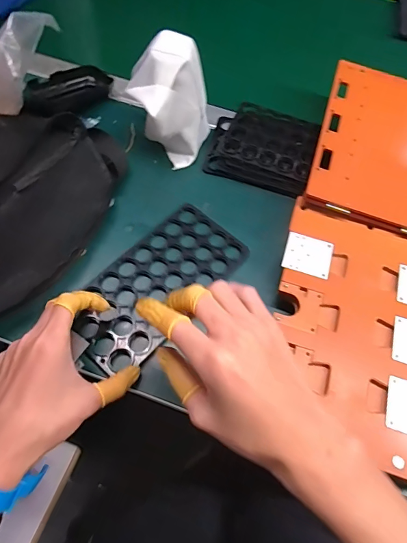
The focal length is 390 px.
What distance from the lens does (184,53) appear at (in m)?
0.414

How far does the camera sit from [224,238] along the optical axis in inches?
17.61

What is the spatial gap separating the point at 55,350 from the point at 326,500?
21.9 centimetres

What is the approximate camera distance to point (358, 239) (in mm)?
412

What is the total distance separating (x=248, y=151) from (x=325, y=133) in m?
0.093

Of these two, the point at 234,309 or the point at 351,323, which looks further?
the point at 351,323

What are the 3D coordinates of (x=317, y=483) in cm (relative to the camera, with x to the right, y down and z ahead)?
(7.1, 13.1, 24.8)

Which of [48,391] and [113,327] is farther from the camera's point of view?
[113,327]

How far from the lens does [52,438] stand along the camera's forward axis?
312 millimetres

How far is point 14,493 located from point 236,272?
0.271m

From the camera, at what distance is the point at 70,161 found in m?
0.444

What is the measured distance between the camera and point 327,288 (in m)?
0.392

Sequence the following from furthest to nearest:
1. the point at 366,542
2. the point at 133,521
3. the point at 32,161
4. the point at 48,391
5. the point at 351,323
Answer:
the point at 133,521 → the point at 32,161 → the point at 351,323 → the point at 48,391 → the point at 366,542

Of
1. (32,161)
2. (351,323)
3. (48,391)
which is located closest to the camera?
(48,391)

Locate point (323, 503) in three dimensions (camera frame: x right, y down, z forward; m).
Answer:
(0.074, 0.142, 0.246)

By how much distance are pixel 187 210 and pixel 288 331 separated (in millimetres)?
184

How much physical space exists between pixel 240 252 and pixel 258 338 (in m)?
0.184

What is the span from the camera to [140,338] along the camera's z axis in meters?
0.401

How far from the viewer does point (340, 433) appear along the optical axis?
10.18 inches

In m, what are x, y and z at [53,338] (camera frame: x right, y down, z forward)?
(-0.119, 0.053, 0.320)

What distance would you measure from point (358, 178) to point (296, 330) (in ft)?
0.623

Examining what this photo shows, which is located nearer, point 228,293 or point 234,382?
point 234,382

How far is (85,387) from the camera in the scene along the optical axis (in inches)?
12.74
